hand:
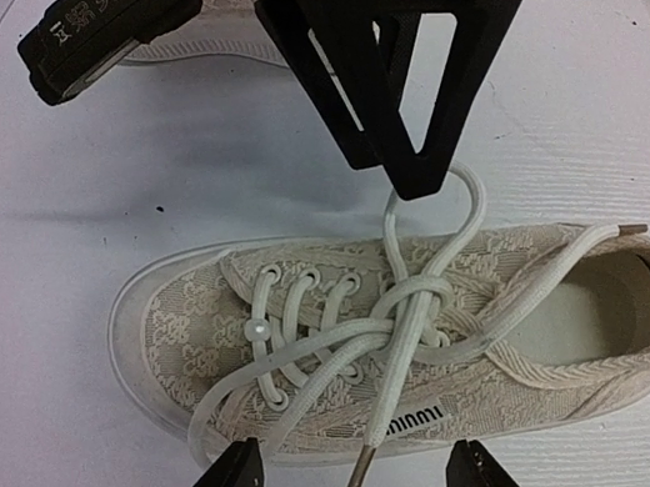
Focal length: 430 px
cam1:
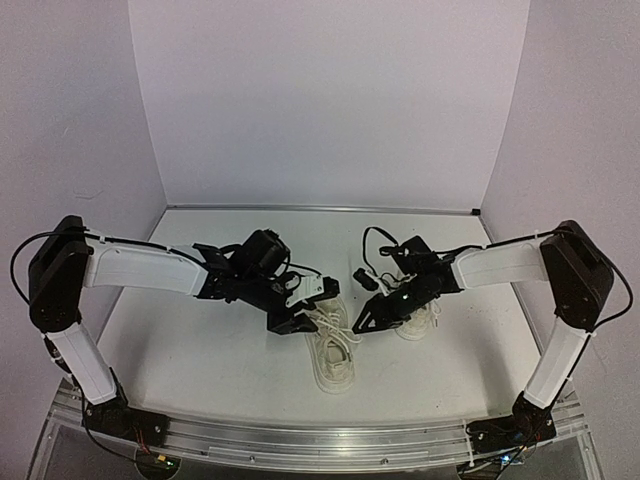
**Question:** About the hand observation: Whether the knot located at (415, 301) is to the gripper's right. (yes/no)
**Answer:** yes

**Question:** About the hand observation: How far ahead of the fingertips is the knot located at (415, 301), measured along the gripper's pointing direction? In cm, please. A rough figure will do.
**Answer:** 4

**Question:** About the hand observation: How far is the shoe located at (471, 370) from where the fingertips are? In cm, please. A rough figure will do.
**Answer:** 4

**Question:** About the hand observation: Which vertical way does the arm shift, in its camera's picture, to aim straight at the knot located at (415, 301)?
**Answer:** up

